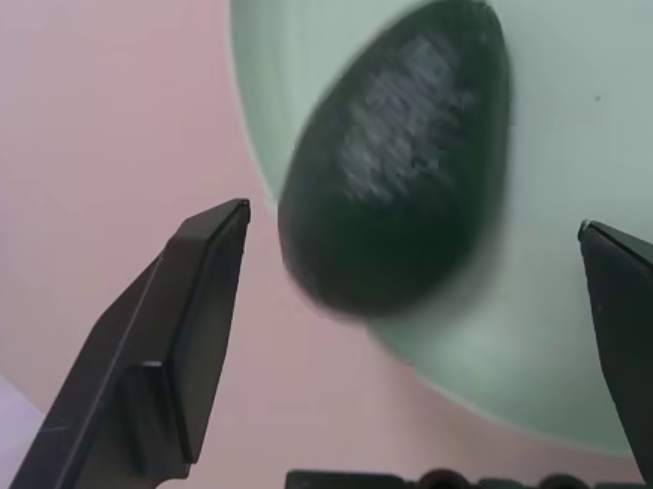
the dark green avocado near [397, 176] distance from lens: 13.3 centimeters
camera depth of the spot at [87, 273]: 44.4 centimeters
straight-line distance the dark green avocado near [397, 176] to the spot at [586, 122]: 5.0 centimeters
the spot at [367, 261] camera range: 15.0 centimeters
